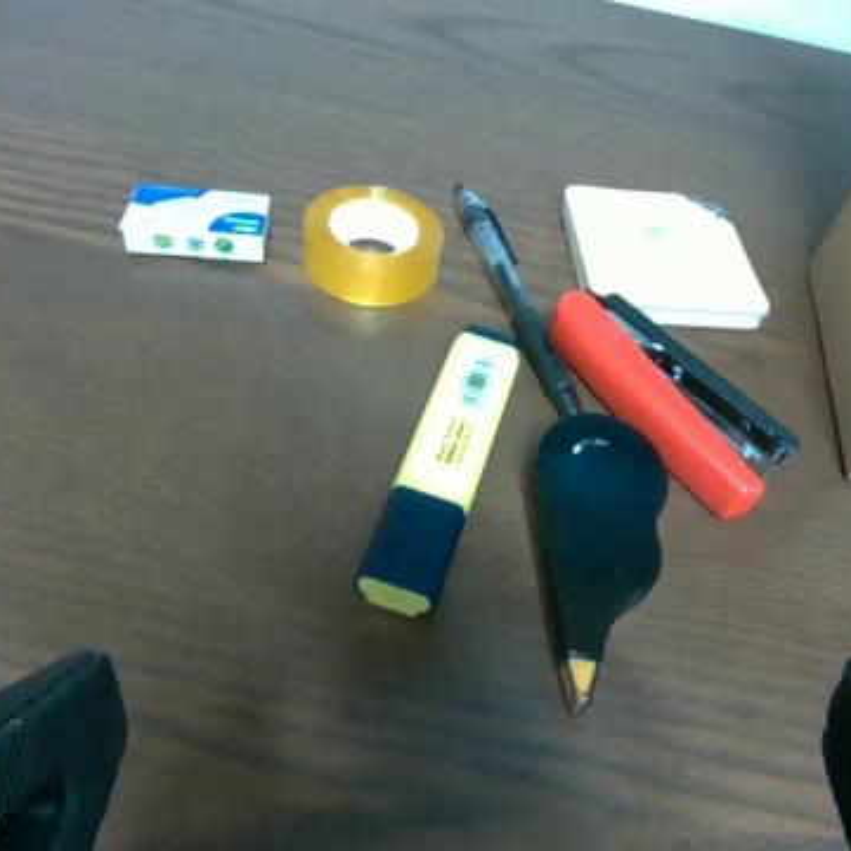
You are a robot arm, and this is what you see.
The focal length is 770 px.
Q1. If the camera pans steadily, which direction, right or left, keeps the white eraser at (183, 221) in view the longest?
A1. Left

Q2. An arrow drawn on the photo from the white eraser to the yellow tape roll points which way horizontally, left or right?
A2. Right

